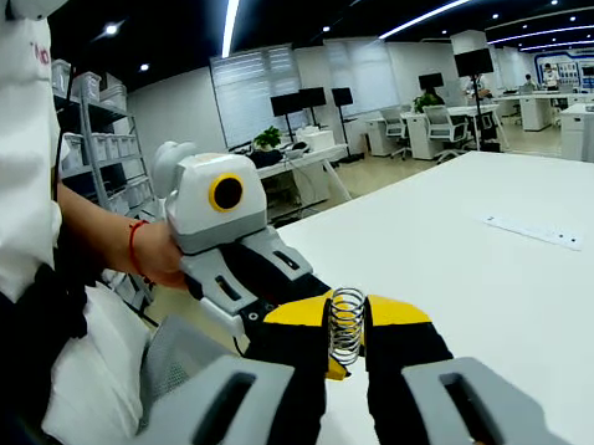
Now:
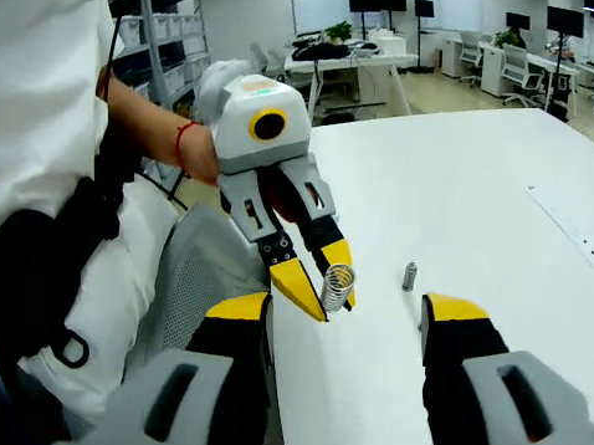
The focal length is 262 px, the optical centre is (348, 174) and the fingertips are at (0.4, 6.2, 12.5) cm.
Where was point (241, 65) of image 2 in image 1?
[192, 146]
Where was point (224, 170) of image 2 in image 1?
[187, 251]
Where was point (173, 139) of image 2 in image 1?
[126, 240]
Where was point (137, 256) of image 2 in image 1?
[112, 364]
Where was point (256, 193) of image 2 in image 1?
[225, 269]
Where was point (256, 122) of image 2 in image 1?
[215, 188]
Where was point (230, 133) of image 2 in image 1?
[190, 203]
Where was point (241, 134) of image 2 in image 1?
[201, 204]
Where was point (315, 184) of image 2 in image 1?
[283, 251]
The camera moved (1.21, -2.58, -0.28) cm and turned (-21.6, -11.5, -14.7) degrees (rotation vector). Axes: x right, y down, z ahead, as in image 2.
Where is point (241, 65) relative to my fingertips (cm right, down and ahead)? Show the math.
In image 1: (192, 146)
Lens distortion: too large to triangulate
Depth: about 18.7 cm
Right of the camera: about -8.6 cm
Down from the camera: about -8.9 cm
From the fingertips = (right, down, depth) - fingertips = (-8.6, -8.9, 18.7) - (0.4, 6.2, 12.5) = (-9.0, -15.1, 6.2) cm
Would closing now pinch that exact spot? no
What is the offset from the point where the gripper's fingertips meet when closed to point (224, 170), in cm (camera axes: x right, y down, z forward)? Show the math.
In image 1: (187, 251)
Lens distortion: too large to triangulate
Depth: about 18.8 cm
Right of the camera: about -9.6 cm
Down from the camera: about -0.3 cm
From the fingertips = (right, down, depth) - fingertips = (-9.6, -0.3, 18.8) - (0.4, 6.2, 12.5) = (-10.0, -6.5, 6.3) cm
Would closing now pinch that exact spot? no
